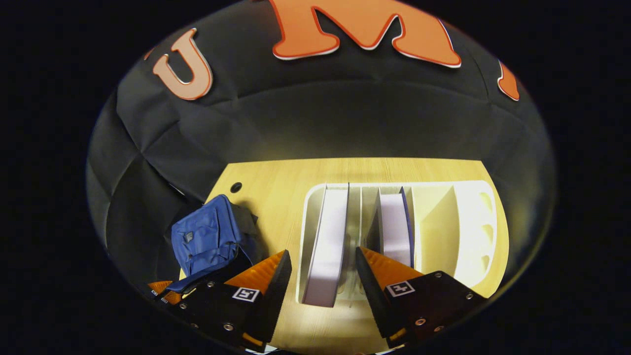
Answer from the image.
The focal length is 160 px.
Question: Is the surface at (356, 71) nearer the camera than the surface at (231, 184), or is it the reverse?
Answer: the surface at (356, 71)

Question: What is the distance between the camera and the surface at (253, 254)? (Unit: centimeters)
Answer: 30.7 cm

Question: Pick the nearer of the surface at (424, 223) and the surface at (252, 171).
Answer: the surface at (424, 223)

Question: Let me know the depth of the surface at (351, 99). (Unit: centimeters)
Answer: 30.3 cm

Question: Work out how far the surface at (236, 199) is from the camera's viewpoint. (Unit: centimeters)
Answer: 52.6 cm

